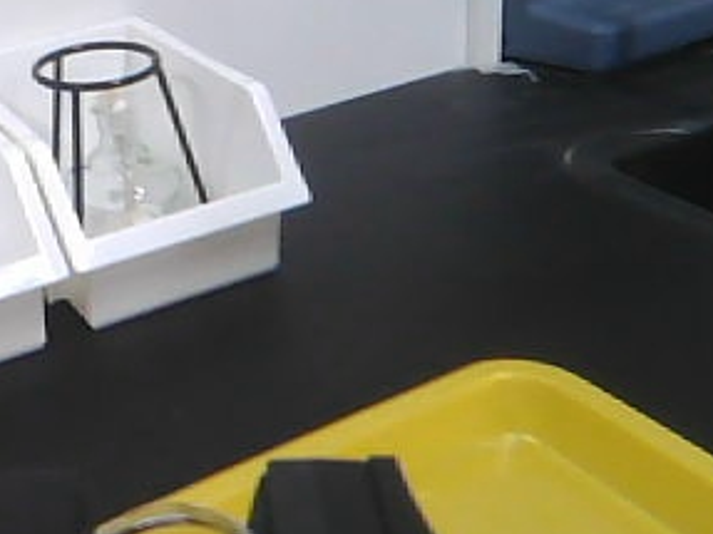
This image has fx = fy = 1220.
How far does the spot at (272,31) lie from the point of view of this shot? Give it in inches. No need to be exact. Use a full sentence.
In this image, the depth of the spot at (272,31) is roughly 38 inches.
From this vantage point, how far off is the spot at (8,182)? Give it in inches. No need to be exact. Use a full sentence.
The estimated depth of the spot at (8,182) from the camera is 26 inches.
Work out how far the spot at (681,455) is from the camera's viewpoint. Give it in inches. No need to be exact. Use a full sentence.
Relative to the camera, the spot at (681,455) sits at a depth of 22 inches.
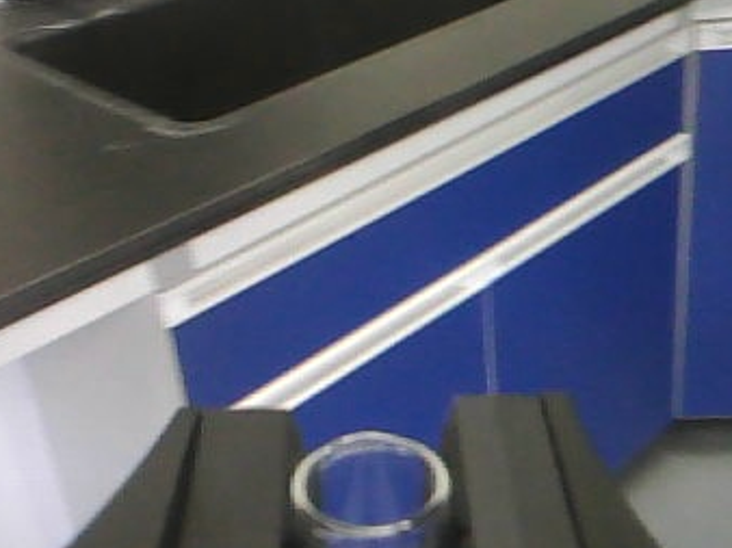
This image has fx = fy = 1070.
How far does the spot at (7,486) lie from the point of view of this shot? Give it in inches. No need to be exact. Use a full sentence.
In this image, the depth of the spot at (7,486) is roughly 48 inches.
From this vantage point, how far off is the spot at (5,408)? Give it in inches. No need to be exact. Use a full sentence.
The estimated depth of the spot at (5,408) from the camera is 46 inches.
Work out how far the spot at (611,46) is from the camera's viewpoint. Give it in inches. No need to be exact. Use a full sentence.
Relative to the camera, the spot at (611,46) sits at a depth of 47 inches.
